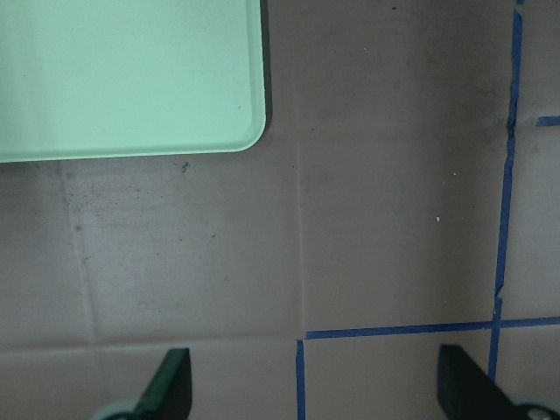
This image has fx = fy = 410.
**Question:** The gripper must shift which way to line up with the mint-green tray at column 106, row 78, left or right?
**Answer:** Left

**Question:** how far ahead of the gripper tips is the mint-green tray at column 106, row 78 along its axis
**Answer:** 26.5 centimeters

